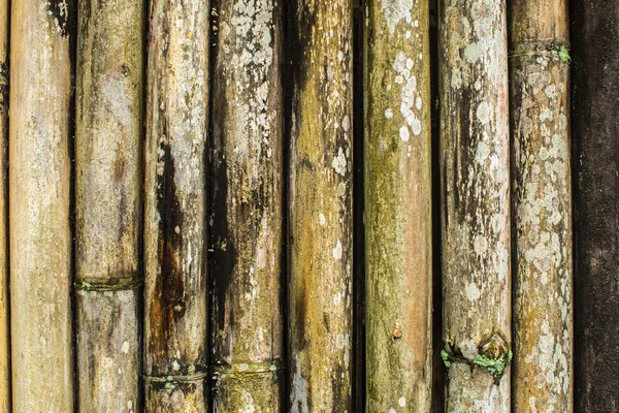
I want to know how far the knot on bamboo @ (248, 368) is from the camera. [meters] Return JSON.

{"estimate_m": 0.929}

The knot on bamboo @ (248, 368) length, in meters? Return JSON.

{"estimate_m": 0.080}

